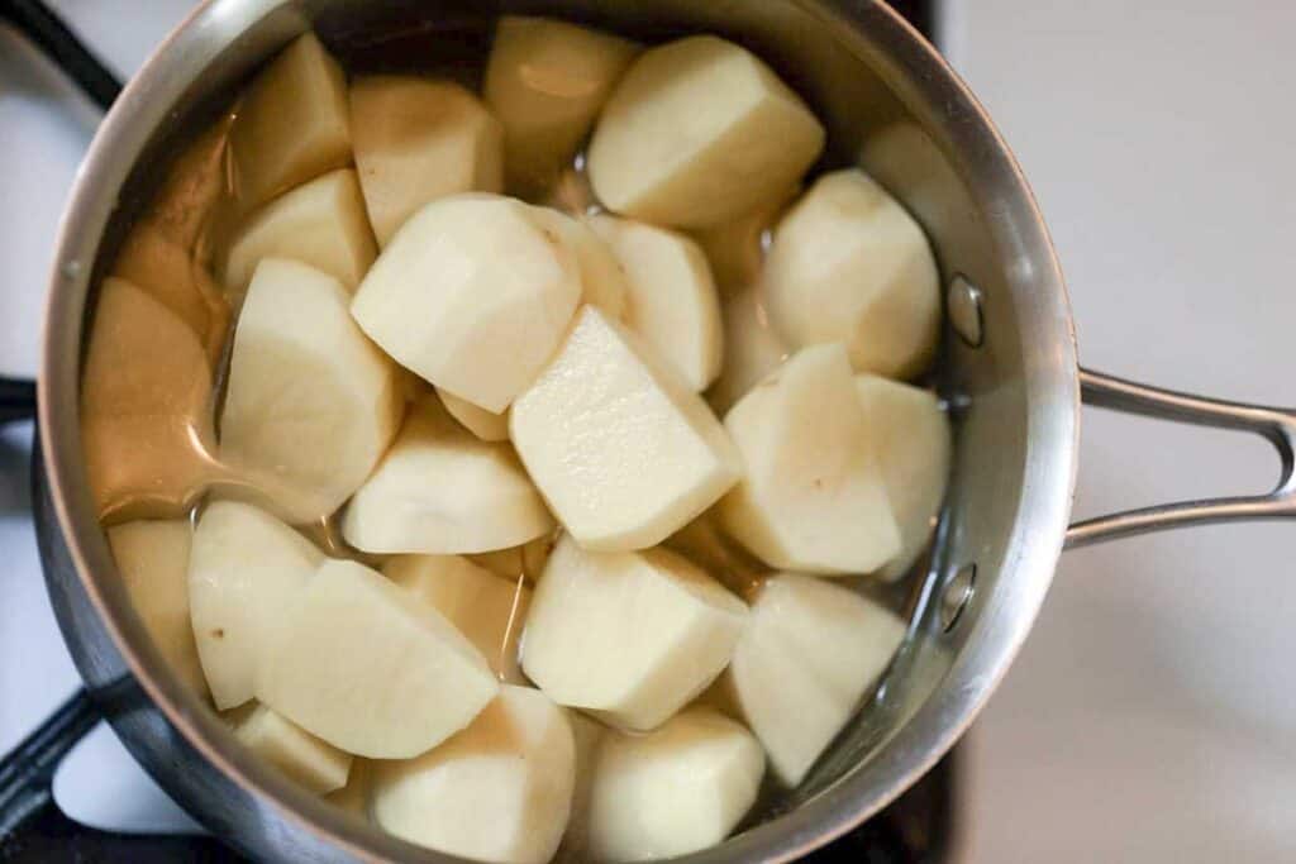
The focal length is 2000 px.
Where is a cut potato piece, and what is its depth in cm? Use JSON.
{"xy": [306, 390], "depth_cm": 38.8}
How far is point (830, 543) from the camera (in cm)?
40.8
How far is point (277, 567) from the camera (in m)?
0.380
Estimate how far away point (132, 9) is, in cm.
42.1
